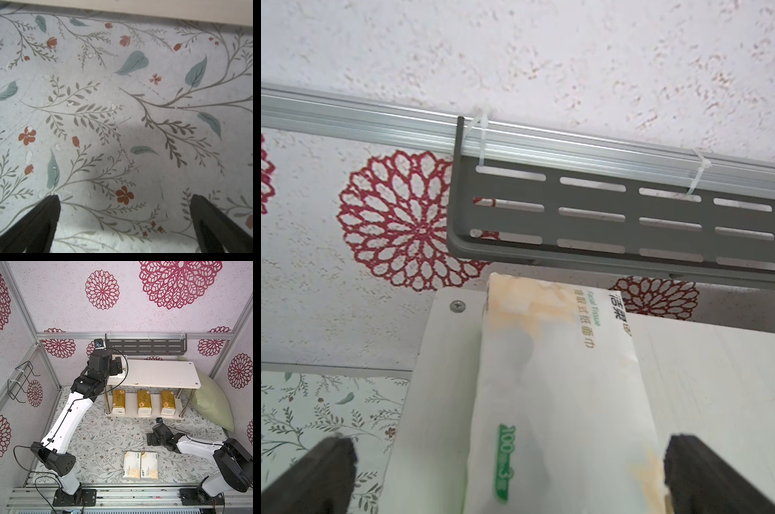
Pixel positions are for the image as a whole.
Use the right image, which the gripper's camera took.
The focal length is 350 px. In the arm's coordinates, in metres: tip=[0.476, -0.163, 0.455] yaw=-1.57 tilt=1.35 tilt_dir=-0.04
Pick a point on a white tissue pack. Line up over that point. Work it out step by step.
White tissue pack: at (556, 407)
Spot straight below the gripper: (498, 509)
Gap right in the image ≈ 0.022 m
Gap up in the image ≈ 0.034 m
Image right, in the arm's axes = (cos(yaw), sin(yaw)) = (cos(-1.57), sin(-1.57)) = (0.001, -1.000)
Image up, in the arm's axes = (-sin(yaw), cos(yaw)) = (1.000, 0.001)
Move = gap right × image right + gap up × image up = 0.022 × (0.001, -1.000) + 0.034 × (1.000, 0.001) = (0.034, -0.022) m
Target = tip + move = (0.476, -0.163) + (0.034, -0.022) = (0.510, -0.185) m
Distance to move = √(0.034² + (-0.022)²) = 0.040 m
Lined up before moving (within 0.02 m)? 0.040 ≥ 0.02, so no
